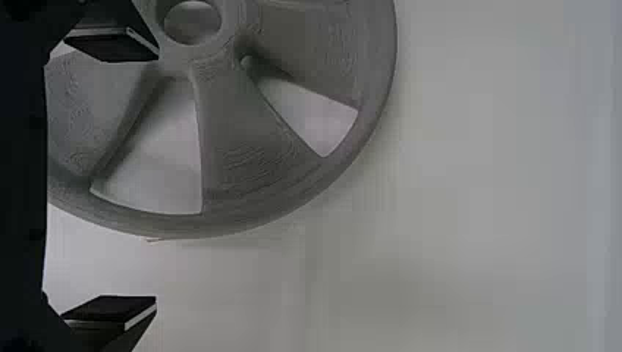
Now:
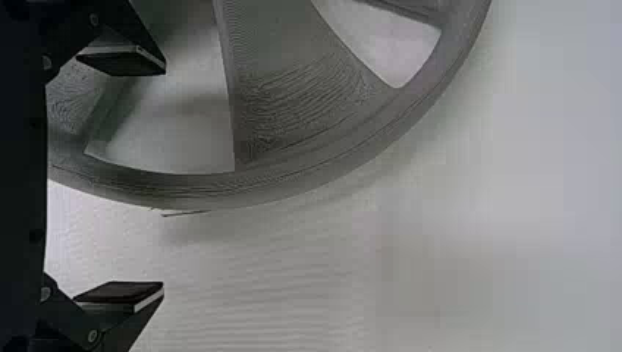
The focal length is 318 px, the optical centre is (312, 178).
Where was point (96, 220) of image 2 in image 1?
[94, 243]
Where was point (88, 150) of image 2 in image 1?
[93, 188]
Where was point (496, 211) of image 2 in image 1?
[391, 242]
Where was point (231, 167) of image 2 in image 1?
[198, 209]
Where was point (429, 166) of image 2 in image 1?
[344, 209]
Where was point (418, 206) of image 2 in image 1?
[335, 237]
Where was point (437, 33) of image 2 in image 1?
[355, 113]
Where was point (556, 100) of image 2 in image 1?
[438, 163]
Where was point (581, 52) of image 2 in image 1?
[457, 129]
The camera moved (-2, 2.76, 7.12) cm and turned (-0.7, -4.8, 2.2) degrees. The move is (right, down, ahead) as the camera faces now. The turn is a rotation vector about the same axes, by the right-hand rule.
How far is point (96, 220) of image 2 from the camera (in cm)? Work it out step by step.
Same point in image 1: (94, 243)
Lens distortion: small
With the camera's turn undone = (94, 243) rotated by (0.7, 4.8, -2.2) degrees = (134, 243)
Disparity in x = 134 - 96 = 38 px
Pixels from centre = 134 - 312 = -178 px
Depth = (focal length * move right - pixels from centre * move ahead) / disparity = (318 * (-2) - (-178) * 7.12) / 38 = (-636 - (-1267.36)) / 38 = 631.36 / 38 = 16.6 cm
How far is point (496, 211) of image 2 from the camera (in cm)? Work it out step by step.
Same point in image 1: (391, 242)
Lens distortion: small
With the camera's turn undone = (391, 242) rotated by (0.7, 4.8, -2.2) degrees = (422, 236)
Disparity in x = 422 - 496 = -74 px
Pixels from centre = 422 - 312 = 110 px
Depth = (focal length * move right - pixels from centre * move ahead) / disparity = (318 * (-2) - 110 * 7.12) / (-74) = (-636 - 783.2) / (-74) = -1419.2 / (-74) = 19.2 cm
